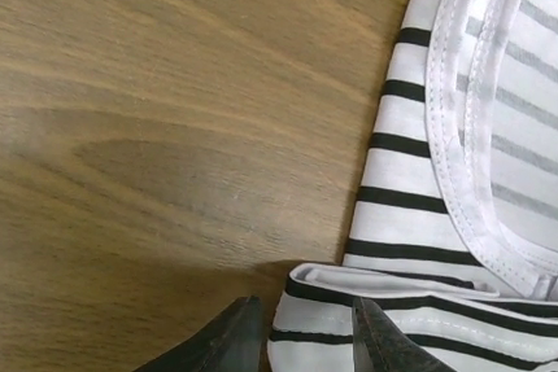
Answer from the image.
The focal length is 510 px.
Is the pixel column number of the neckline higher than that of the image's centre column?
yes

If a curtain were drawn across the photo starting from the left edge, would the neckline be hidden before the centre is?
no

